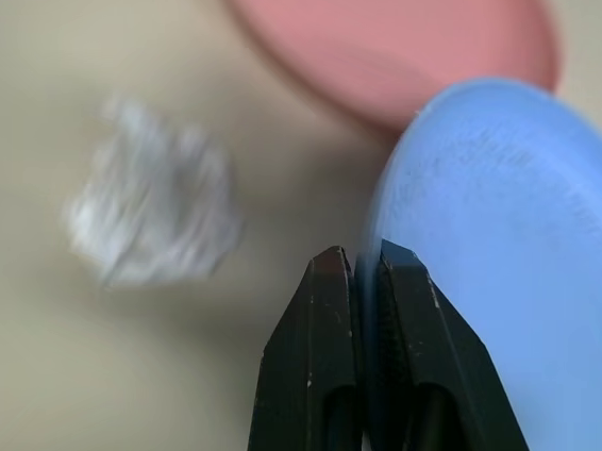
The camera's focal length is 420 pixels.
In a 1x2 grid whose cells are indexed by increasing x, which cell contains the white tissue at (x=154, y=218), column 1 or column 0? column 0
After mirroring the image left-to-right, is the white tissue at (x=154, y=218) on the left or right side? right
